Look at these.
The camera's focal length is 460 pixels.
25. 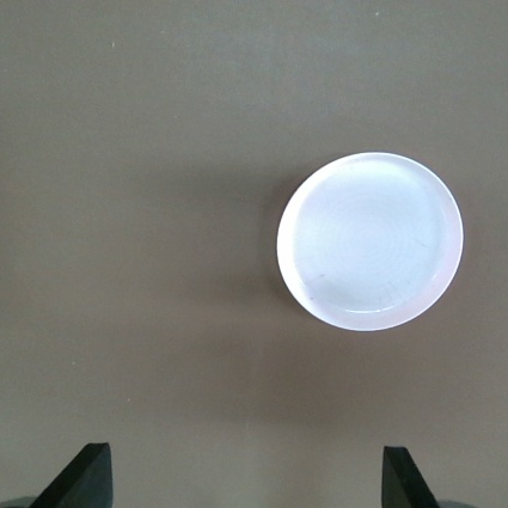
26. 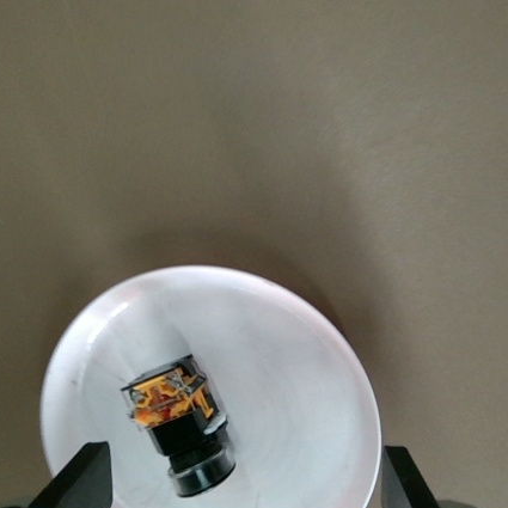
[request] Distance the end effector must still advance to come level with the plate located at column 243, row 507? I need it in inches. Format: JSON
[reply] {"answer_in": 3.5}
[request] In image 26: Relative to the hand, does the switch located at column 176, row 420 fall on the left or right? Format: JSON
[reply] {"answer": "left"}
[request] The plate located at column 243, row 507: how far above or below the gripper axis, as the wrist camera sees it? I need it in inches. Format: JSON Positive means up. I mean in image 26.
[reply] {"up_in": -2.9}
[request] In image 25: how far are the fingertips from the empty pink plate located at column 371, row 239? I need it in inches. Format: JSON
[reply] {"answer_in": 13.4}
